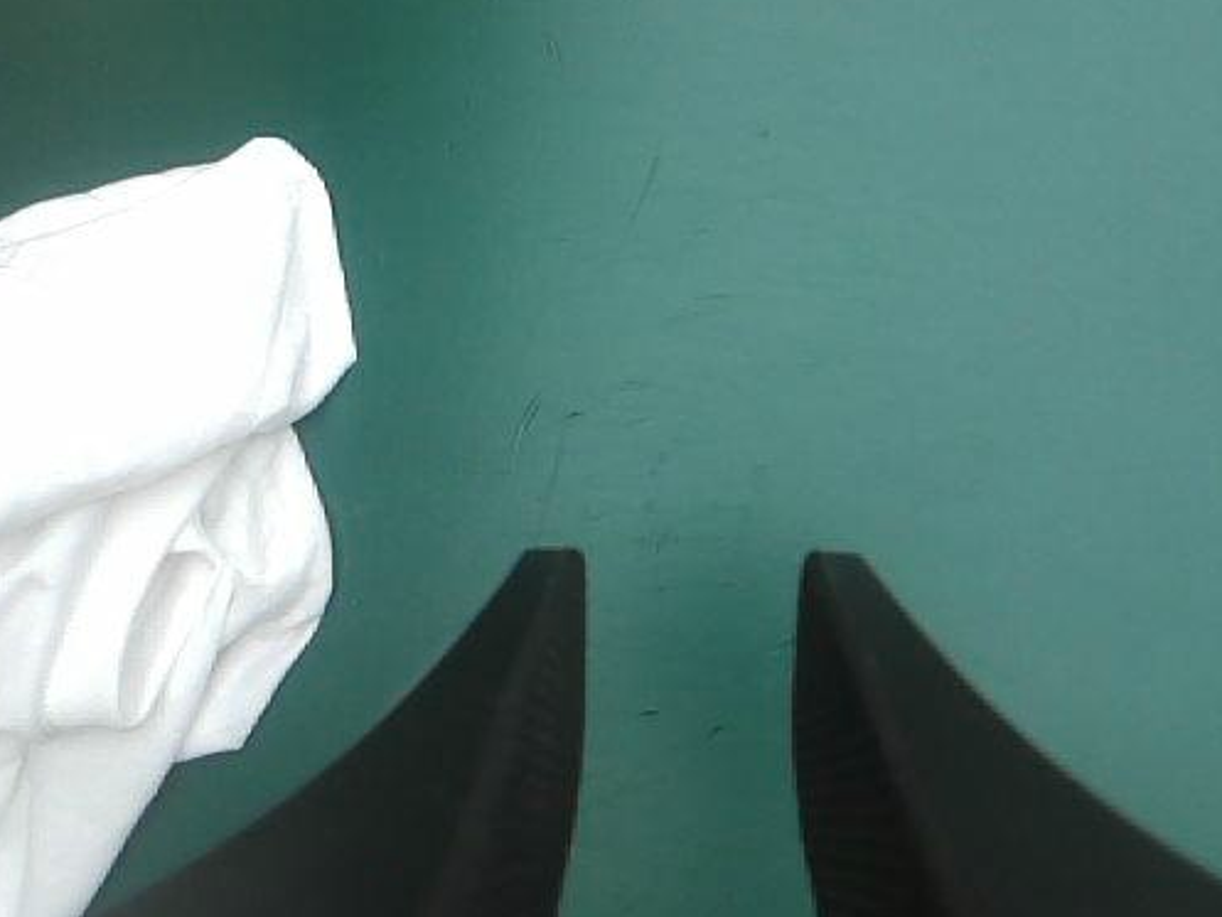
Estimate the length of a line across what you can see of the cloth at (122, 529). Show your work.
Real size ≈ 19.7 cm
Edges: (122, 180), (122, 844)
Size in the image = 844 − 180 = 664 px
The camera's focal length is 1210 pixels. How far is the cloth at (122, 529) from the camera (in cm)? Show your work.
Distance from the camera = focal length × real size ÷ size in the image = 1210 × 19.7 ÷ 664 = 35.9 cm
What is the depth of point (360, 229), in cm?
38.2
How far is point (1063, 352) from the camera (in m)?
0.363
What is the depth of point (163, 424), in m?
0.340
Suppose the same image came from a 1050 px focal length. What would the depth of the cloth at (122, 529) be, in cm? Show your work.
Distance from the camera = focal length × real size ÷ size in the image = 1050 × 19.7 ÷ 664 = 31.2 cm
